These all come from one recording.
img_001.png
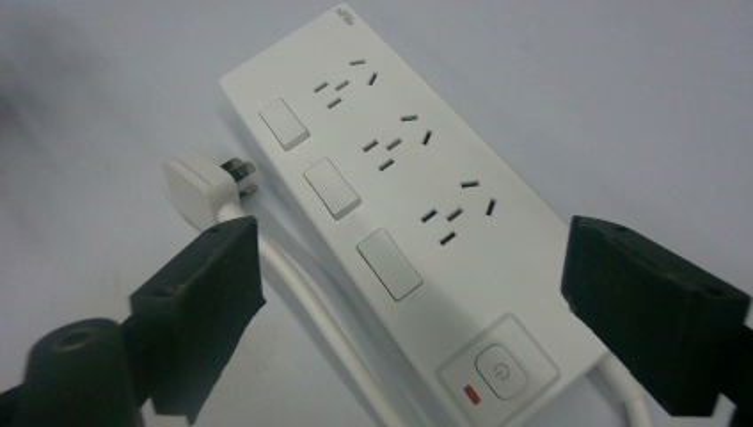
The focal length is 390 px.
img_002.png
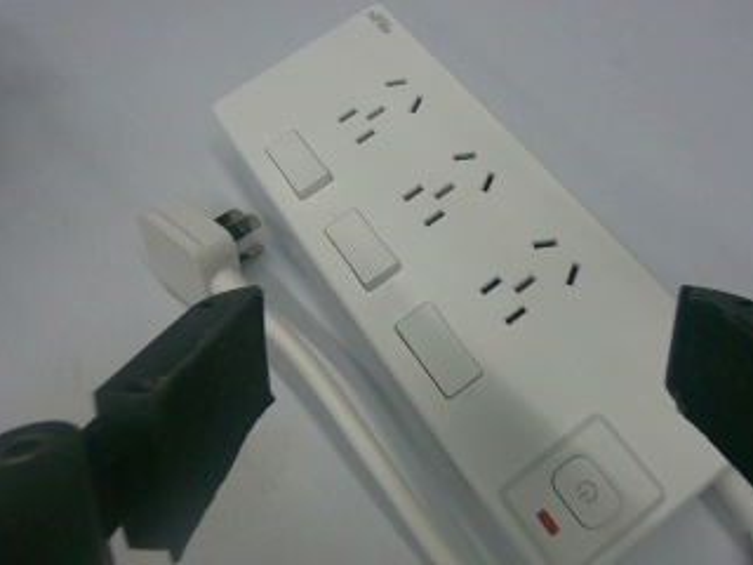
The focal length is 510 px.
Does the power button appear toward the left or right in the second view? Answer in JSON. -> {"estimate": "right"}
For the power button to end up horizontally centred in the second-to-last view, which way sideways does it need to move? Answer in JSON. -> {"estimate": "left"}
